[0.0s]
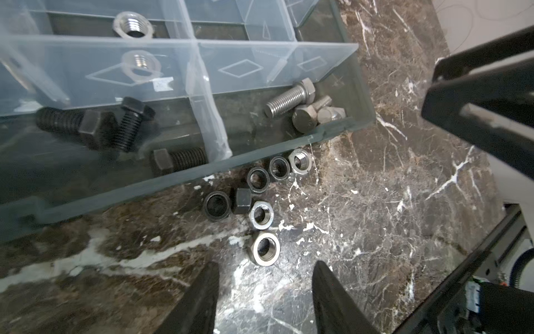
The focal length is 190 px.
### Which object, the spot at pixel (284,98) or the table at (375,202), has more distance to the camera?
the table at (375,202)

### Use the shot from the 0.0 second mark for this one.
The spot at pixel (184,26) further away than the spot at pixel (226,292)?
no

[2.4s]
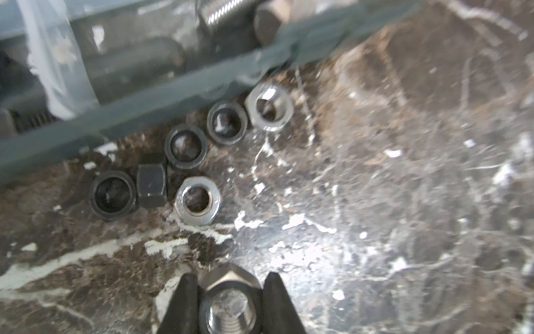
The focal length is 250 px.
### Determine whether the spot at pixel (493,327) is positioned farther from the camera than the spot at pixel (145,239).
yes

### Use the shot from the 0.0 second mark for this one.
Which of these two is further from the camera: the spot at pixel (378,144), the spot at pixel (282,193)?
the spot at pixel (378,144)

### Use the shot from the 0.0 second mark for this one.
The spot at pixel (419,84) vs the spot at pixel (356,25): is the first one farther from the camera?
yes

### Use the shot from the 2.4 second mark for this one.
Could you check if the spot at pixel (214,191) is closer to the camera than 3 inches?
no

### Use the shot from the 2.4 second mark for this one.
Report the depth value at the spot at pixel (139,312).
roughly 4.6 inches

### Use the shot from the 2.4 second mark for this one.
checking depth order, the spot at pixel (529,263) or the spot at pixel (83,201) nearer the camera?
the spot at pixel (83,201)

